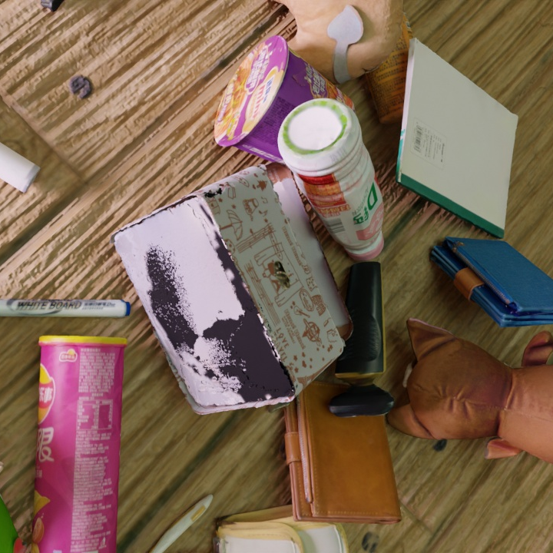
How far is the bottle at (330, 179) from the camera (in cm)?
63.9
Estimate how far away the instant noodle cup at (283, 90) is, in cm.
66.2
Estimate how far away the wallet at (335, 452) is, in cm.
66.0
